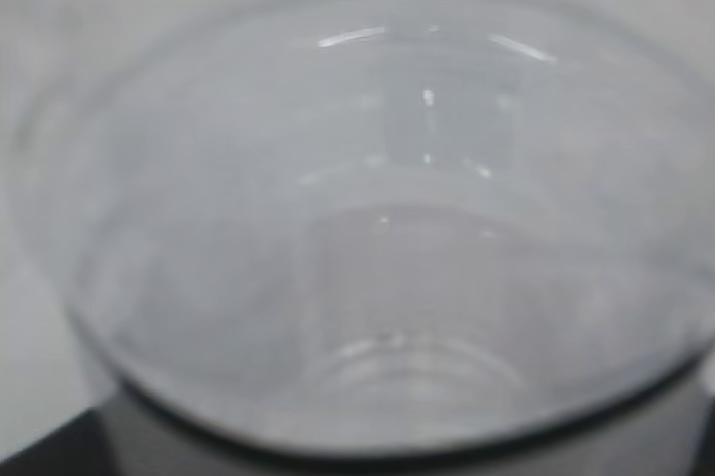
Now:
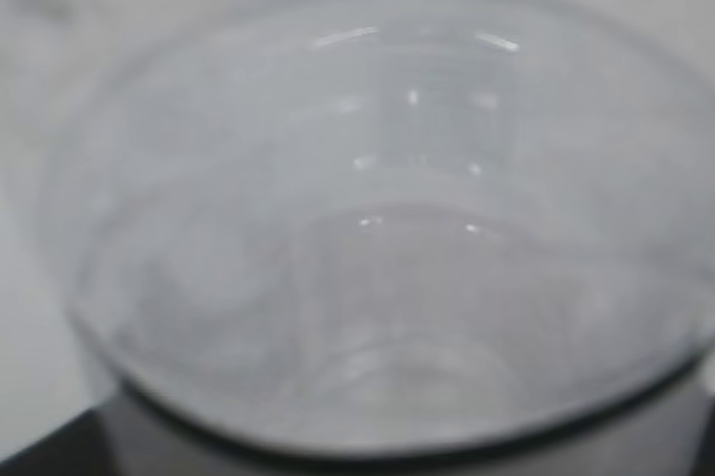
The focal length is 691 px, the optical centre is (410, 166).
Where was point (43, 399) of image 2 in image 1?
[202, 373]
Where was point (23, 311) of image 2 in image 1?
[178, 310]
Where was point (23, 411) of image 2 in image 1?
[189, 382]
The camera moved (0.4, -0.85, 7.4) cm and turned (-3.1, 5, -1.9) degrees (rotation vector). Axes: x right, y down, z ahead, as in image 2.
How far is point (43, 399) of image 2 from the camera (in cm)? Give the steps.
In image 1: (202, 373)
Lens distortion: small
Without the rotation = (202, 373) rotated by (3.1, -5, 1.9) degrees = (132, 331)
Disparity in x = 132 - 43 = 89 px
Pixels from centre = 132 - 410 = -278 px
Depth = (focal length * move right - pixels from centre * move ahead) / disparity = (691 * 0.4 - (-278) * 7.4) / 89 = (276.4 - (-2057.2)) / 89 = 2333.6 / 89 = 26.2 cm
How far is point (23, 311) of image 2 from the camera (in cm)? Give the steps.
In image 1: (178, 310)
Lens distortion: small
Without the rotation = (178, 310) rotated by (3.1, -5, 1.9) degrees = (107, 267)
Disparity in x = 107 - 23 = 84 px
Pixels from centre = 107 - 410 = -303 px
Depth = (focal length * move right - pixels from centre * move ahead) / disparity = (691 * 0.4 - (-303) * 7.4) / 84 = (276.4 - (-2242.2)) / 84 = 2518.6 / 84 = 30.0 cm
